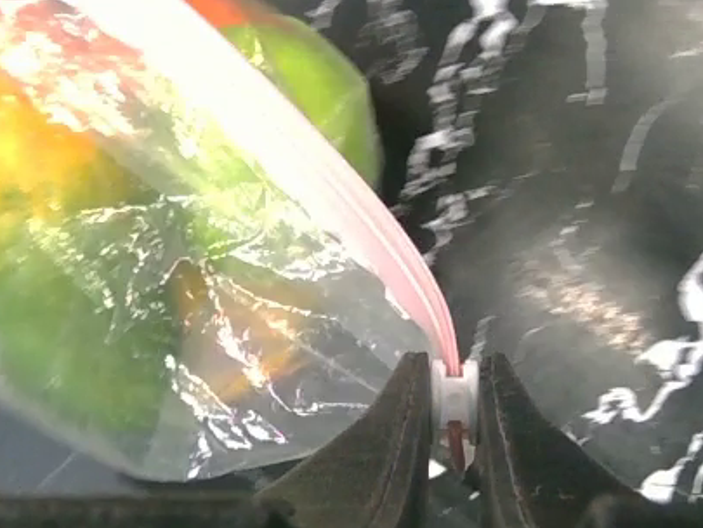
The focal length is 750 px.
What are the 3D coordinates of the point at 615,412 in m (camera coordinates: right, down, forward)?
(0.119, 0.067, 0.327)

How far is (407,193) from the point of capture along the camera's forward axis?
1.165 ft

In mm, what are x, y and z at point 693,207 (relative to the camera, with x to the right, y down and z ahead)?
(144, -24, 301)

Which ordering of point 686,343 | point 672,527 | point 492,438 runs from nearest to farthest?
point 672,527, point 492,438, point 686,343

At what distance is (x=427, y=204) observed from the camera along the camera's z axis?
35.1 cm

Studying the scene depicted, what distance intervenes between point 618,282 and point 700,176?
57 millimetres

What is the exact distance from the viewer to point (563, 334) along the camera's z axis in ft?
1.090

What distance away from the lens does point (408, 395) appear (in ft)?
0.385

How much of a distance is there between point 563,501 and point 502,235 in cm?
27.0

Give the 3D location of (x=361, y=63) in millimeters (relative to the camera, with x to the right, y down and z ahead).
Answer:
(6, -94, 356)

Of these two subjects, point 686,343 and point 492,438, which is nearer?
point 492,438

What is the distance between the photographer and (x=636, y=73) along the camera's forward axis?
11.98 inches

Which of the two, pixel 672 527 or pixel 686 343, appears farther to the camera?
pixel 686 343

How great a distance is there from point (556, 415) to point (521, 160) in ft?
0.388

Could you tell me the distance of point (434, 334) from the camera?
0.145m

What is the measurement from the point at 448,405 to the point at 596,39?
0.767 ft

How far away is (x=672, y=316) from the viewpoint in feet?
1.018

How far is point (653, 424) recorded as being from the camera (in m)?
0.320

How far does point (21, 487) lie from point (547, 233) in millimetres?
355

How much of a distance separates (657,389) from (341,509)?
0.279 meters

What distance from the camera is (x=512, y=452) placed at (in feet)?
0.301

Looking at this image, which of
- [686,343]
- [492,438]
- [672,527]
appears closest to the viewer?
[672,527]
